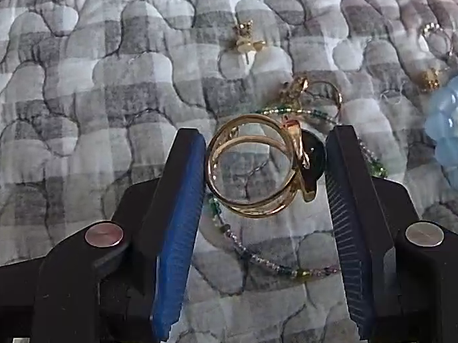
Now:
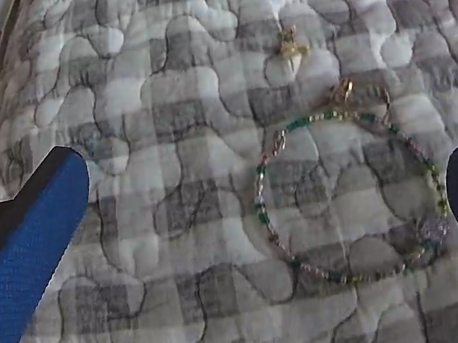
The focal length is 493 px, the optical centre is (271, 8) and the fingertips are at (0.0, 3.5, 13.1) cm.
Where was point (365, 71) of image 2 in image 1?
[318, 71]
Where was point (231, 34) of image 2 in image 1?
[187, 22]
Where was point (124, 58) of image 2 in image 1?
[78, 37]
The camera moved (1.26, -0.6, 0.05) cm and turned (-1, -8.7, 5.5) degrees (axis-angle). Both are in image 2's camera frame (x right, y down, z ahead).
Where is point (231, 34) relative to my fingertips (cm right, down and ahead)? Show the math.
Match in image 1: (187, 22)
Lens distortion: small
Without the rotation = (187, 22) rotated by (1, 8.7, -5.5) degrees = (264, 18)
Parallax in x = 264 - 231 = 33 px
Pixels from centre = 264 - 271 = -7 px
Depth = (focal length × move right - pixels from centre × move ahead) / parallax = (493 × 1.26 - (-7) × 0.05) / 33 = (621.18 - (-0.35)) / 33 = 621.53 / 33 = 18.8 cm
Right of the camera = (x - centre x) × depth / focal length = (231 - 271) × 18.8 / 493 = -1.5 cm
Down from the camera = (y - centre y) × depth / focal length = (34 - 8) × 18.8 / 493 = 1.0 cm
From the fingertips = (right, down, depth) - fingertips = (-1.5, 1.0, 18.8) - (0.0, 3.5, 13.1) = (-1.5, -2.5, 5.7) cm
Would the fingertips close on that exact spot? no
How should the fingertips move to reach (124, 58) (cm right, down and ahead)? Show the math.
Match in image 1: (78, 37)
Lens distortion: too large to triangulate
Depth ≈ 18.5 cm
Right of the camera ≈ -5.7 cm
Down from the camera ≈ 1.9 cm
From the fingertips = (right, down, depth) - fingertips = (-5.7, 1.9, 18.5) - (0.0, 3.5, 13.1) = (-5.7, -1.6, 5.4) cm
Would the fingertips close on that exact spot? no
